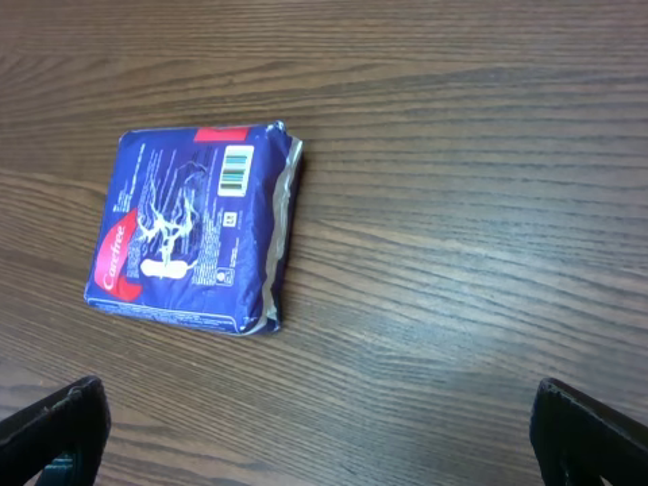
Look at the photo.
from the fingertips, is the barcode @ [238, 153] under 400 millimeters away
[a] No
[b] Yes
[b]
